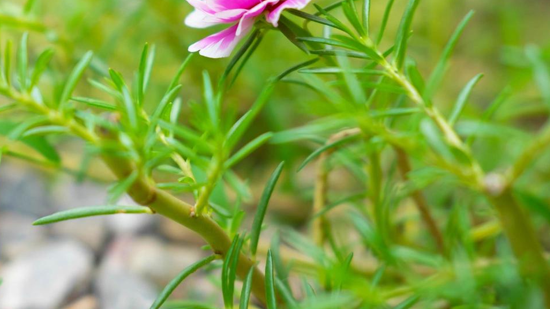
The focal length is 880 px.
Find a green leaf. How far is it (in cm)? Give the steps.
Location: (92, 212)
Opposite edges: (33, 222), (152, 210)
Apparent size = √((152 − 33)² + (222 − 210)²) = 120 px
True size ≈ 2.3 cm
Depth = focal length × true size / apparent size = 880 × 2.3 / 120 = 16.9 cm
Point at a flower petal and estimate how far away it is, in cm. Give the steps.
Location: (223, 40)
Opposite edges: (193, 52), (253, 23)
Apparent size = √((253 − 193)² + (52 − 23)²) = 67 px
True size ≈ 1.3 cm
Depth = focal length × true size / apparent size = 880 × 1.3 / 67 = 17.1 cm
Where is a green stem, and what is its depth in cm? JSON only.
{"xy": [149, 191], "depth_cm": 17.0}
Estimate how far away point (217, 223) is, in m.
0.183
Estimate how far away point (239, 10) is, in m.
0.165
